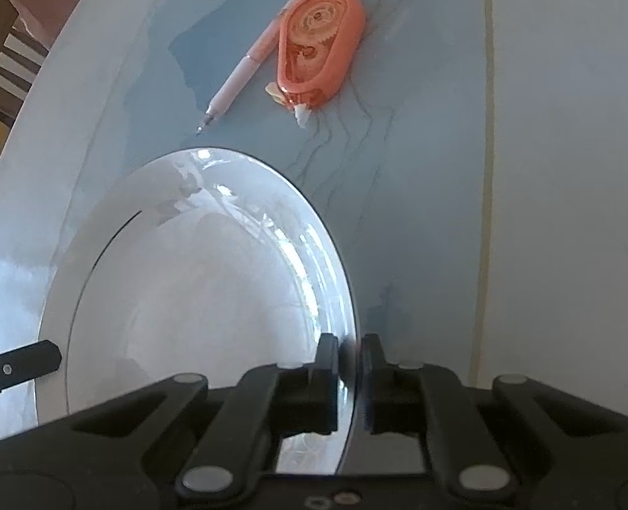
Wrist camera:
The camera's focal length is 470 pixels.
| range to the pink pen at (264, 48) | 11.2 inches |
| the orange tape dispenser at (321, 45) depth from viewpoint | 10.2 inches |
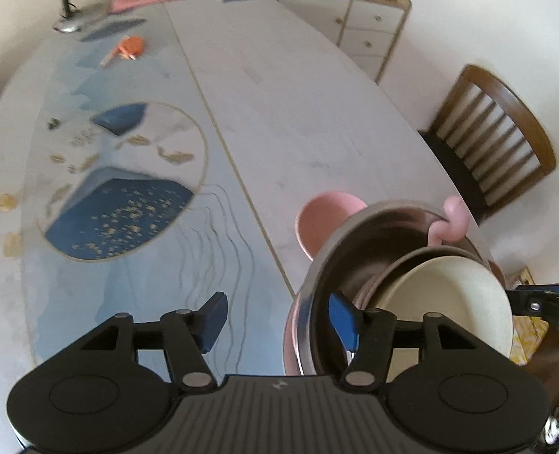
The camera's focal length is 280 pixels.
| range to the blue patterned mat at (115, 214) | 10.5 inches |
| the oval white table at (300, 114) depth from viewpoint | 14.6 inches |
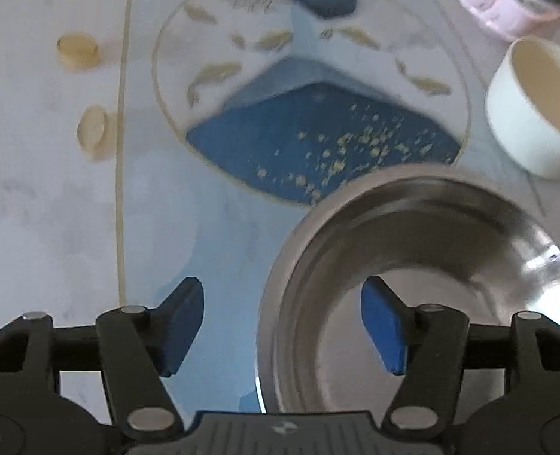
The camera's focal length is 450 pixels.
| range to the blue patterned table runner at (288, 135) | 11.2 inches |
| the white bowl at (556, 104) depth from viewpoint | 12.4 inches |
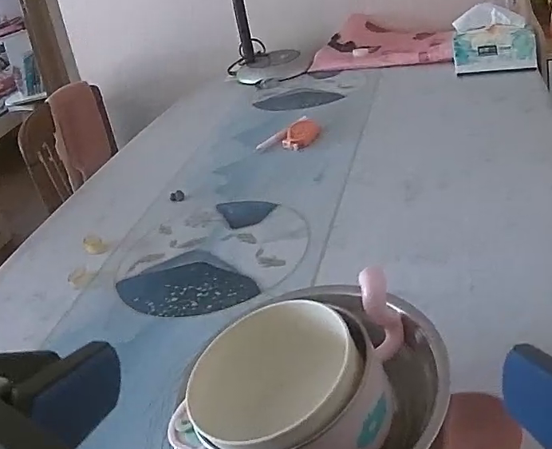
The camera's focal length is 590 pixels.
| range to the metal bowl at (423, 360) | 14.3 inches |
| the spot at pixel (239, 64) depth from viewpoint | 53.3 inches |
